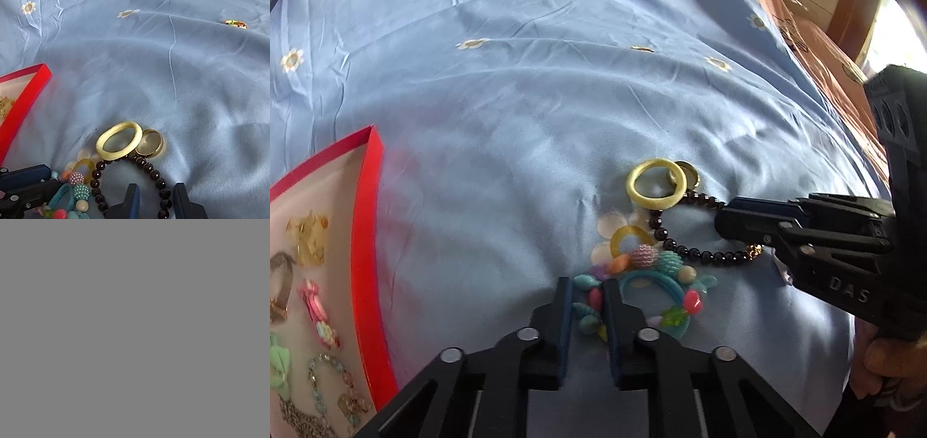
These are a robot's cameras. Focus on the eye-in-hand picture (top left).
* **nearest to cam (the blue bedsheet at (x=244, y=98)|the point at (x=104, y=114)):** the blue bedsheet at (x=244, y=98)
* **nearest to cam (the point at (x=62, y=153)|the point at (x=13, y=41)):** the point at (x=62, y=153)
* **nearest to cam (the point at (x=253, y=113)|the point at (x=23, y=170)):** the point at (x=253, y=113)
